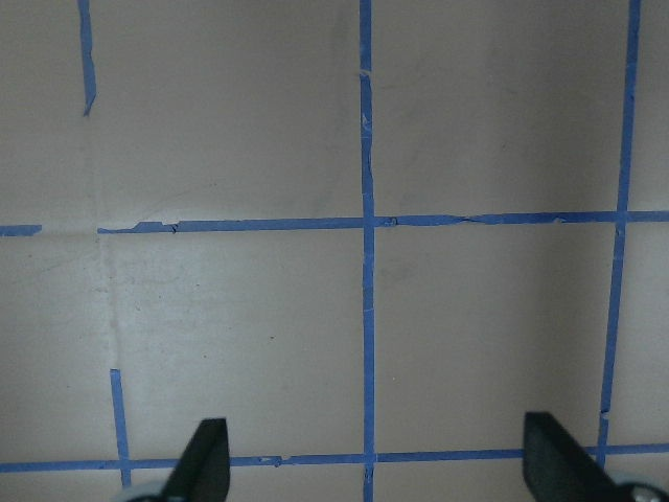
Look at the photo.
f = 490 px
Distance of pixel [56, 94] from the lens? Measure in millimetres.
420 millimetres
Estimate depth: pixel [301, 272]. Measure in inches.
17.8 inches
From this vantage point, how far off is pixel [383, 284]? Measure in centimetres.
45.7 centimetres
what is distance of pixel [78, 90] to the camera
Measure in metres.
0.419 metres
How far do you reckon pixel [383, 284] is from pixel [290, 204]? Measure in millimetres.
115 millimetres
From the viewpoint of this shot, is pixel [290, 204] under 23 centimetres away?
no
